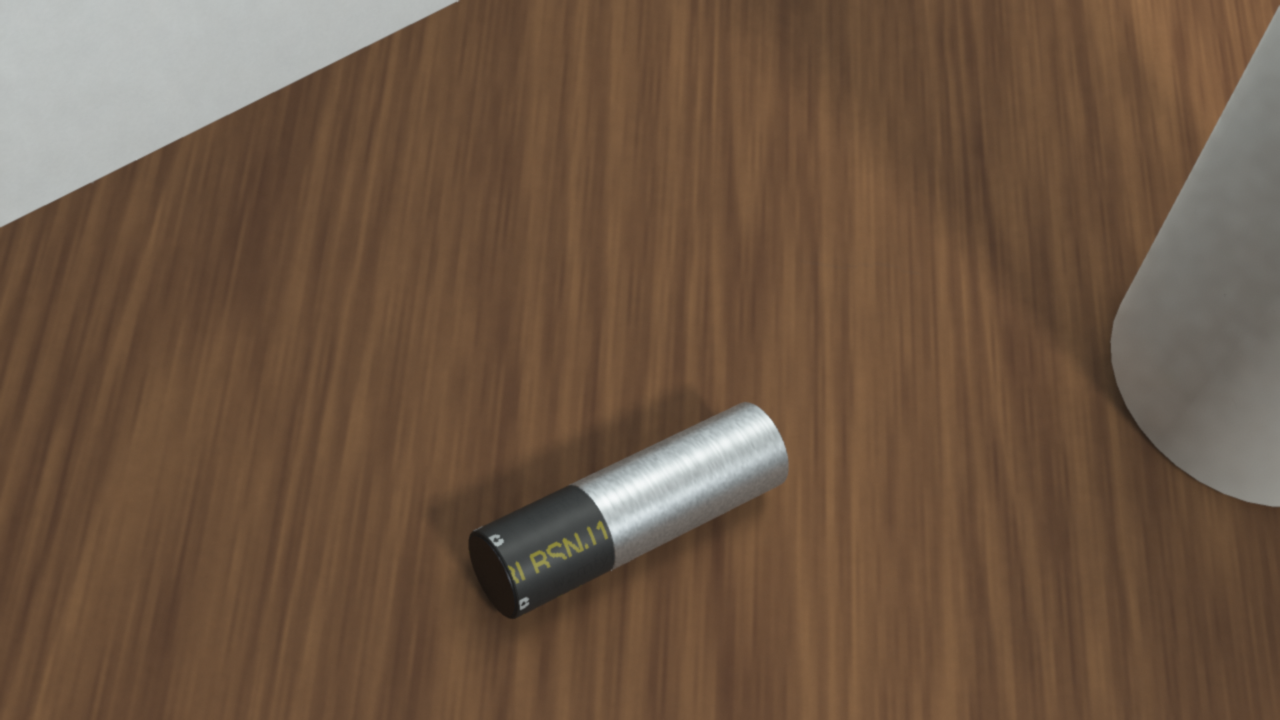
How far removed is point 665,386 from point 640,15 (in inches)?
3.15

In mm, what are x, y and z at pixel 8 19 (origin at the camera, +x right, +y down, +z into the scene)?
(-88, -48, 273)

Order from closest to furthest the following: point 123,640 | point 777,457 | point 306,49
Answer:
point 123,640 → point 777,457 → point 306,49

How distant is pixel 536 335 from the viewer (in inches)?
12.53

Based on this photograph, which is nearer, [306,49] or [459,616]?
[459,616]

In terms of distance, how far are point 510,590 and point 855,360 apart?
3.13 inches

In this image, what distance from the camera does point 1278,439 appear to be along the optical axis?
30.9 cm

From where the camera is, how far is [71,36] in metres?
0.28

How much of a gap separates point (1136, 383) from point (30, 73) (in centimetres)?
18.4

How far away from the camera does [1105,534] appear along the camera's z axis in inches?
12.60

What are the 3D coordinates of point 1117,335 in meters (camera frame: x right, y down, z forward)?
(0.082, -0.004, 0.337)

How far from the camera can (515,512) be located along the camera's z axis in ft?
0.94

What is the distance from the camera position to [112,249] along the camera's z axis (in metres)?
0.31

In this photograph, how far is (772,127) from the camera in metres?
0.35

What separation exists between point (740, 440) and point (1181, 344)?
0.243 feet

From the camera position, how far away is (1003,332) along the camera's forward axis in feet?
1.11

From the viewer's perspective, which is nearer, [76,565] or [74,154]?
[76,565]
